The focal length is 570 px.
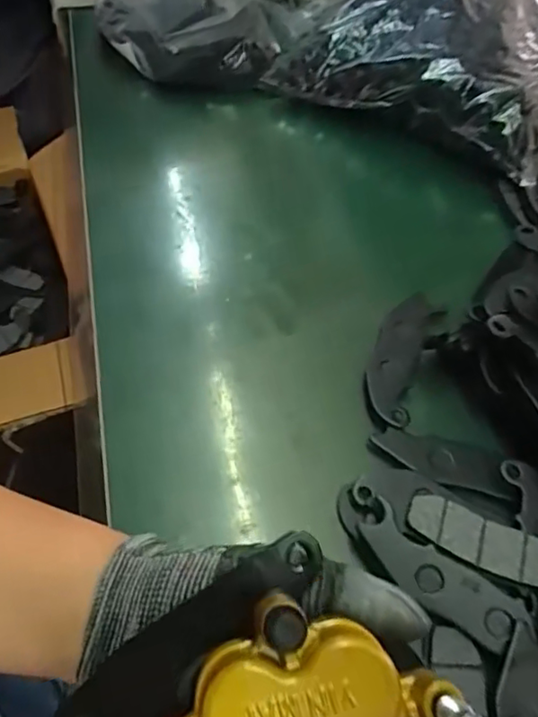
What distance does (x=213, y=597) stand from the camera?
0.715 feet

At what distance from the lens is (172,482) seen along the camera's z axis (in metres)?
0.33

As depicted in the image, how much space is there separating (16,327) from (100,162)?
7.11 inches

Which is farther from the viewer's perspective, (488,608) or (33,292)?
(33,292)

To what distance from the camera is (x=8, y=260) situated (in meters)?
0.55

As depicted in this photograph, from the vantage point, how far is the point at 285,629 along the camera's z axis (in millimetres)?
184

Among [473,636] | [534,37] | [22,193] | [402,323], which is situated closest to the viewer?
[473,636]

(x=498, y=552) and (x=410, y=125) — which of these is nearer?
(x=498, y=552)

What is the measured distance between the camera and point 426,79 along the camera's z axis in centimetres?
43.4

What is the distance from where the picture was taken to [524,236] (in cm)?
36.0

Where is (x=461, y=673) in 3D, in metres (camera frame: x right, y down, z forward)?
(0.084, 0.139, 0.277)

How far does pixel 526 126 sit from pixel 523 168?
31mm

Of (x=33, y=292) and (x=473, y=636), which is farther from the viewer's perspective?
(x=33, y=292)

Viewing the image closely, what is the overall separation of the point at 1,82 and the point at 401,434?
2.170 ft

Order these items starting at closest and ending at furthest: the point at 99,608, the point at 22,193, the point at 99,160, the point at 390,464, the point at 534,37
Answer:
the point at 99,608, the point at 390,464, the point at 534,37, the point at 99,160, the point at 22,193

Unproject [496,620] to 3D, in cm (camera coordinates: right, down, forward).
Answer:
(10.2, 11.8, 28.3)

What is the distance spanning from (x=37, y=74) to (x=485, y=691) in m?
0.72

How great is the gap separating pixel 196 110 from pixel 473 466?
379 millimetres

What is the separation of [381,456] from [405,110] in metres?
0.29

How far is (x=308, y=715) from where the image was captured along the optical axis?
18.3 cm

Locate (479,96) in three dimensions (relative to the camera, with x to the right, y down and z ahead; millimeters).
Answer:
(159, -201, 430)

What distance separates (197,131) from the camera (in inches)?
20.04

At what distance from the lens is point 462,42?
0.45m
